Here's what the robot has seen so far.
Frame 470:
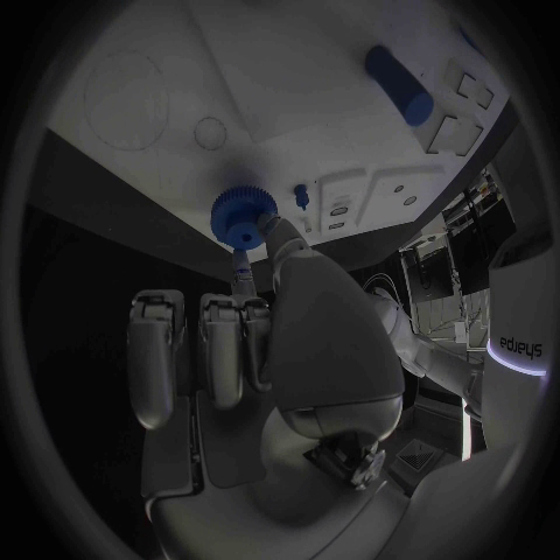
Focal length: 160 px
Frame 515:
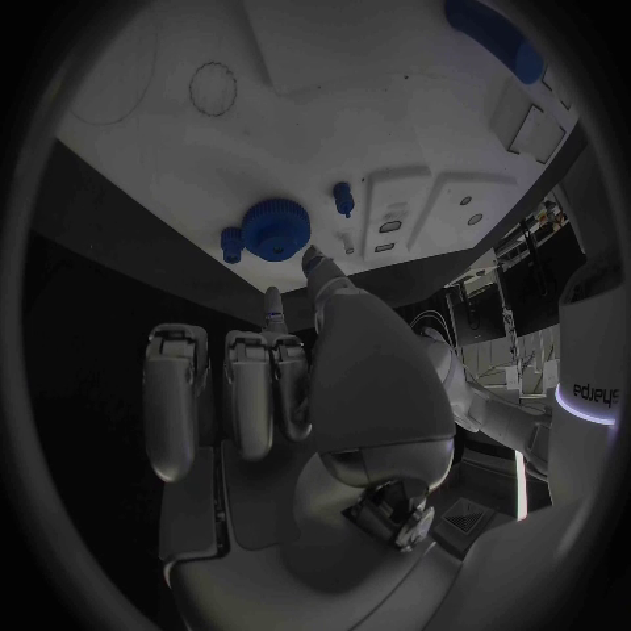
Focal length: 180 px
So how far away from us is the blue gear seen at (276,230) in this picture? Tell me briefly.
Looks like 13.1 cm.

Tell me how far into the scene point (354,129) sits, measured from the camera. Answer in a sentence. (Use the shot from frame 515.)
It's about 8.0 cm away.

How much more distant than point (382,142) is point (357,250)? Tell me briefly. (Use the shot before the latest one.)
Something like 28.4 cm.

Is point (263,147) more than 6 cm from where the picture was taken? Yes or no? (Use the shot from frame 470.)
yes

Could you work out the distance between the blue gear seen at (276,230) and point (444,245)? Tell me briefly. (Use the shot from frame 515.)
Around 24.2 cm, point to point.

